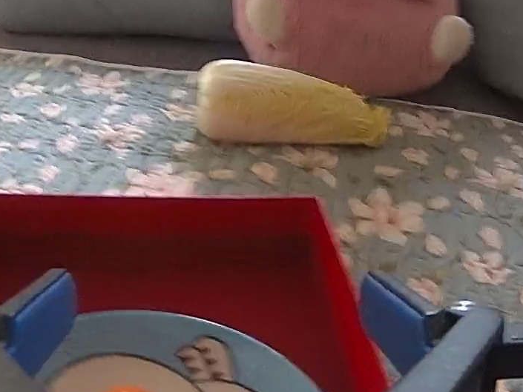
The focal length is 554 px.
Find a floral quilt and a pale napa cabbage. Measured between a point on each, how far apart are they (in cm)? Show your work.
Floral quilt: pixel (470, 208), depth ≈ 46.9 cm
Pale napa cabbage: pixel (284, 113), depth ≈ 54.0 cm
Difference across the image ≈ 18.9 cm
Depth difference = 54.0 - 46.9 = 7.1 cm
Straight-line distance = √(difference across the image² + depth difference²) = √(18.9² + 7.1²) = 20.2 cm
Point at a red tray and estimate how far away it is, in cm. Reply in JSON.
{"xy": [150, 241], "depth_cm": 36.7}
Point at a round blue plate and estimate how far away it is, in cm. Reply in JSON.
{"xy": [269, 375], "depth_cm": 27.6}
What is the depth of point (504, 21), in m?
0.69
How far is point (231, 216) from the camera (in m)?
0.36
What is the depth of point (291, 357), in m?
0.31
